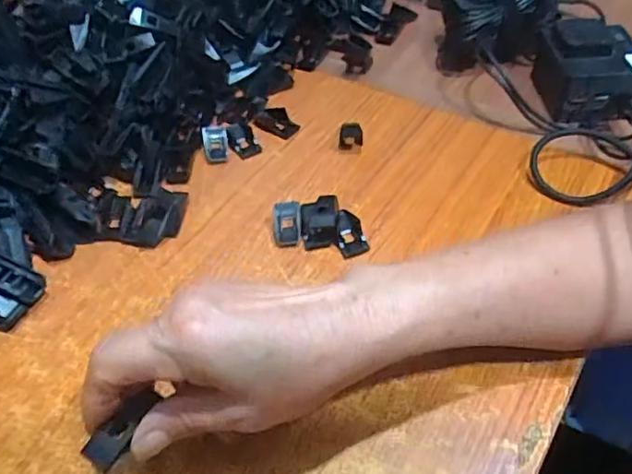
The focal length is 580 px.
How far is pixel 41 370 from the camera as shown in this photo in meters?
0.361

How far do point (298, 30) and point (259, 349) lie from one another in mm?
402

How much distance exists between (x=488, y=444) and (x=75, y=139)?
37.5cm

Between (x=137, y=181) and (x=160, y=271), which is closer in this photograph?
(x=160, y=271)

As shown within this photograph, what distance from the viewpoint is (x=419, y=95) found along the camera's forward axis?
0.519m

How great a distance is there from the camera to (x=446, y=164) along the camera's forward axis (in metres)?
0.448

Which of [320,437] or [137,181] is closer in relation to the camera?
[320,437]

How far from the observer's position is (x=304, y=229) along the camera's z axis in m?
0.407

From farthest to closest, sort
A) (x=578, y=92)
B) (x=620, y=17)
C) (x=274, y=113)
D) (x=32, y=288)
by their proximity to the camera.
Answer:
(x=620, y=17)
(x=274, y=113)
(x=578, y=92)
(x=32, y=288)

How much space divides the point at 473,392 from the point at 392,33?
1.269 ft

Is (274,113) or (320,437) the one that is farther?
(274,113)

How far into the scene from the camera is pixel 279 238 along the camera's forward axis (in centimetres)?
40.7

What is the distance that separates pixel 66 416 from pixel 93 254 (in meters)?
0.121

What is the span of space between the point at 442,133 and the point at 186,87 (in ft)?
0.714

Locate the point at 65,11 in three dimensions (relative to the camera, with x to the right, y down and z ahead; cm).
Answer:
(-23.3, -21.1, 56.2)

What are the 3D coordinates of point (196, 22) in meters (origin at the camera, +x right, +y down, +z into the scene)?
(-0.109, -0.197, 0.546)

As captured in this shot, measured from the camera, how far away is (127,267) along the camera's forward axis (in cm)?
40.9

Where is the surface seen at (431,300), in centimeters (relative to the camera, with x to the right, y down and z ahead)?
(5.5, 3.0, 27.8)

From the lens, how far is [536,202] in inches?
16.38

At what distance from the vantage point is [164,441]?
0.277m

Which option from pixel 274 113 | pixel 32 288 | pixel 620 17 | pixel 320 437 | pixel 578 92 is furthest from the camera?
pixel 620 17

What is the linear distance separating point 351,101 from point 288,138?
0.069 m

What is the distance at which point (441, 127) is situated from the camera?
47.5cm
